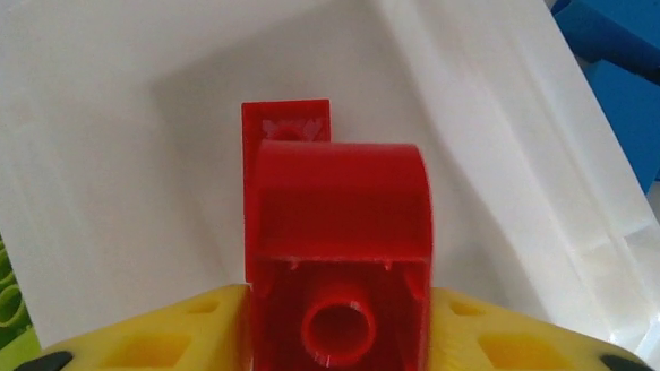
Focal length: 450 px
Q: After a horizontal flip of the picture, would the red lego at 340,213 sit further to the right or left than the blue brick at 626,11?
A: right
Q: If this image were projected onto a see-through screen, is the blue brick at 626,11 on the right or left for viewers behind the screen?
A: left
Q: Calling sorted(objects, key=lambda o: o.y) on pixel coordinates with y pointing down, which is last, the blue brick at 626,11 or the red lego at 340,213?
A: the red lego
